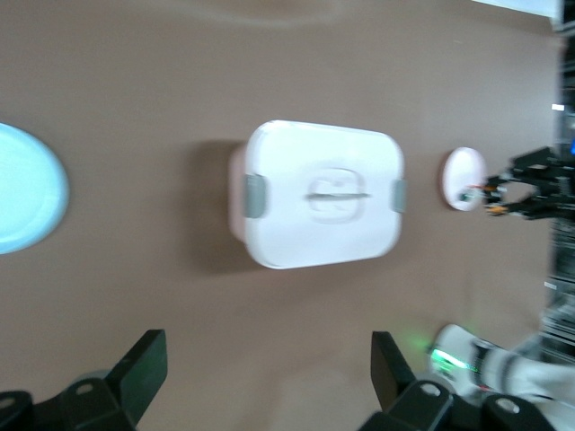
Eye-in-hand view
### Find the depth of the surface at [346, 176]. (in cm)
62.1 cm

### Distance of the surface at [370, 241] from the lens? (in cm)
66.8 cm

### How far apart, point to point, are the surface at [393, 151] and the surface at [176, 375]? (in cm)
59.4 cm

